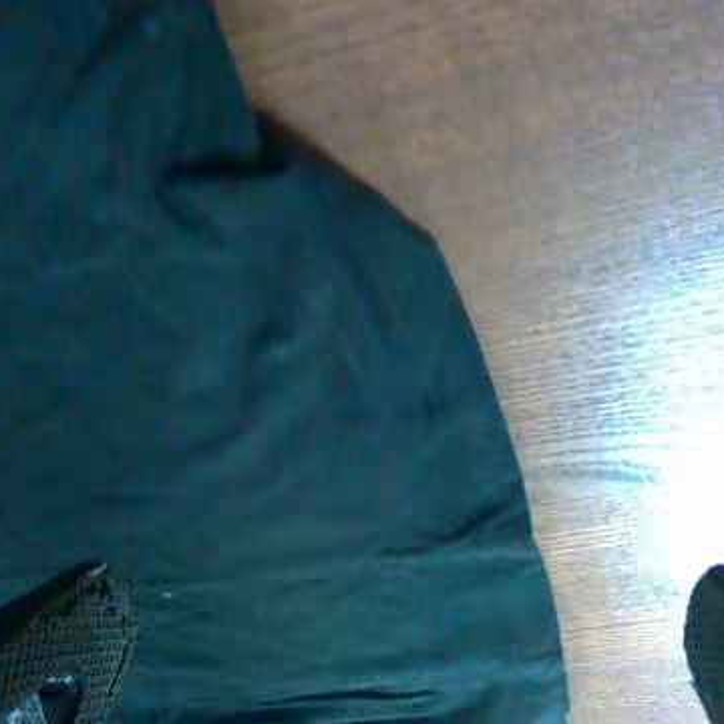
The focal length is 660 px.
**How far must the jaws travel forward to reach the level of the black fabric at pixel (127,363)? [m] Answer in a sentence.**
The remaining forward travel before the fingers are even with the black fabric at pixel (127,363) is 0.146 m.

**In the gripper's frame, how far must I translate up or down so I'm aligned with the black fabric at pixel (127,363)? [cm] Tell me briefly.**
It's 3.0 cm down in the gripper's frame.

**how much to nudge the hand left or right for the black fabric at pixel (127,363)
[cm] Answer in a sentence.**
The left/right gap between the gripper fingers and the black fabric at pixel (127,363) measures 10.4 cm left.

